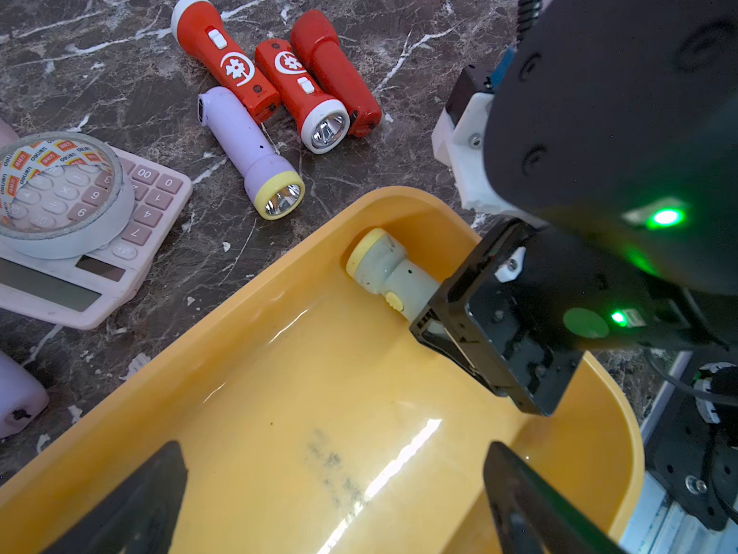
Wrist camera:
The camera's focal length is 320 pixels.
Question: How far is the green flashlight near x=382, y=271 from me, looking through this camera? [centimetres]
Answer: 24.8 centimetres

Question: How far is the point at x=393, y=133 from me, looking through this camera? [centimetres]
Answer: 34.7 centimetres

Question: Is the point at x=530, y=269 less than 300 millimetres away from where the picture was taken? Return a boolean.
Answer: true

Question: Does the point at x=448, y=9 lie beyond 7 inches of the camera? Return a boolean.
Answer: true

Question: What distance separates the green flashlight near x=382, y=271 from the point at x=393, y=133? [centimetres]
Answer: 17.2 centimetres

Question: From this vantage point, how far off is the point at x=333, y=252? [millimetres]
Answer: 244 millimetres

